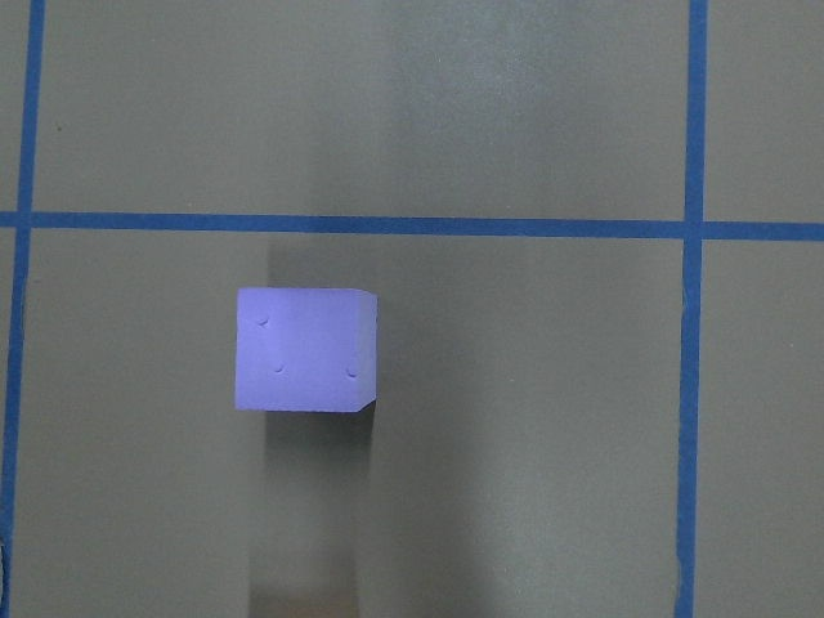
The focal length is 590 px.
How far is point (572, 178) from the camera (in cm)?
34.0
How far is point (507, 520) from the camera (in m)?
0.34
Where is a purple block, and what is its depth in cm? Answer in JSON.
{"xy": [307, 354], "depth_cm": 28.9}
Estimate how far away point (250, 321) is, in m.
0.29
